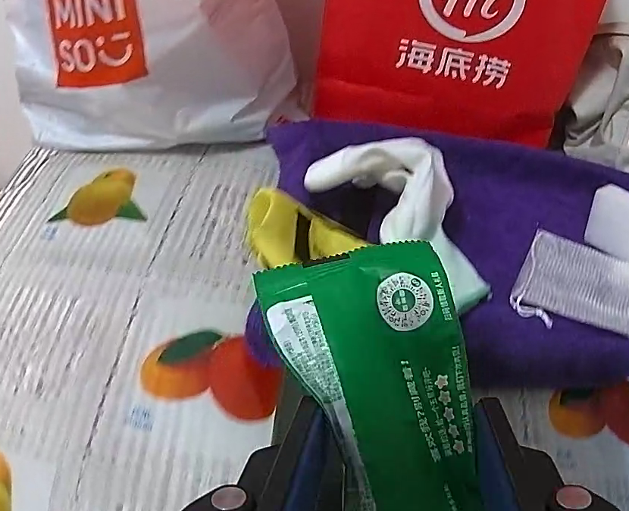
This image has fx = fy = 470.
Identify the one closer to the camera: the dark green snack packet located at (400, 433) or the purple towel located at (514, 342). the dark green snack packet
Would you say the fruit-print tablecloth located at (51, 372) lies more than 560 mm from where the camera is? no
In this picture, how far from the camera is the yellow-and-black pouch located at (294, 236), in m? 0.242 m
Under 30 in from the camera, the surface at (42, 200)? yes
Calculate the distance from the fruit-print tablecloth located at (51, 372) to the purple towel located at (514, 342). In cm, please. 27.4 cm
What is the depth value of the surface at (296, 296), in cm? 12.7 cm
